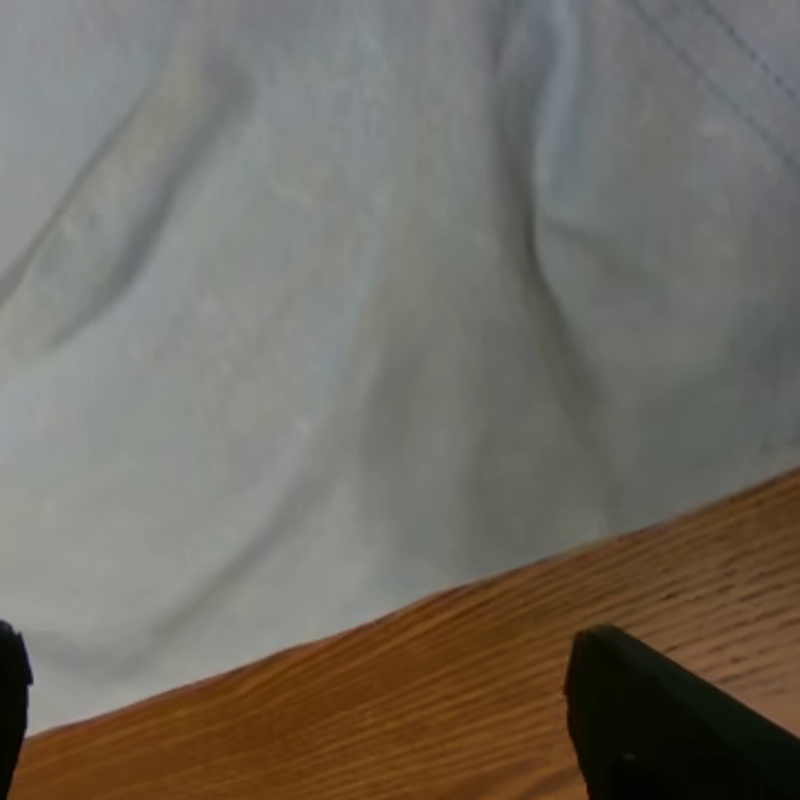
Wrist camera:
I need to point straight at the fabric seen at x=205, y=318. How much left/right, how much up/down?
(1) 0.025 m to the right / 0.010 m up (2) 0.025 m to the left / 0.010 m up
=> 2
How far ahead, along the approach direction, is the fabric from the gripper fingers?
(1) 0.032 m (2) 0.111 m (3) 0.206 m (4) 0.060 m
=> 2
